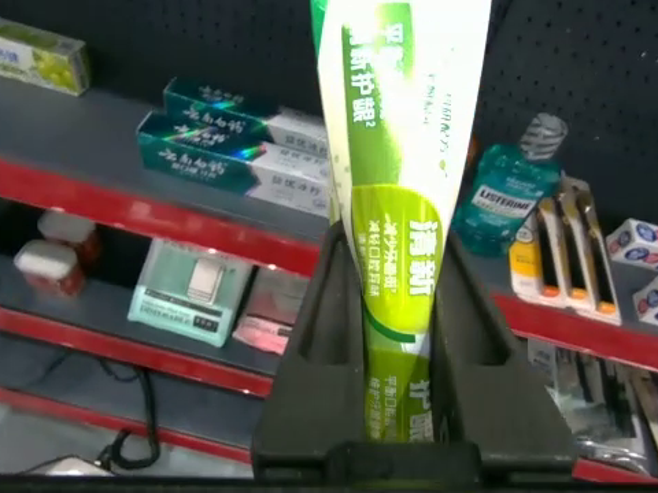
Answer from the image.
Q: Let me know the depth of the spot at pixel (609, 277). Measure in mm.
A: 512mm.
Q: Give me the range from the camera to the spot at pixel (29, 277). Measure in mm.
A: 803mm.
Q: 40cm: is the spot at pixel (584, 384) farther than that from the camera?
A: Yes.
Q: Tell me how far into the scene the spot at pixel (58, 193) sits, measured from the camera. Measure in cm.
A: 48.8cm.
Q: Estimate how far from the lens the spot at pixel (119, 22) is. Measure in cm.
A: 67.4cm.
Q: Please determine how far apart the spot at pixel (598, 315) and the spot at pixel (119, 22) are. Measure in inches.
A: 29.4in.
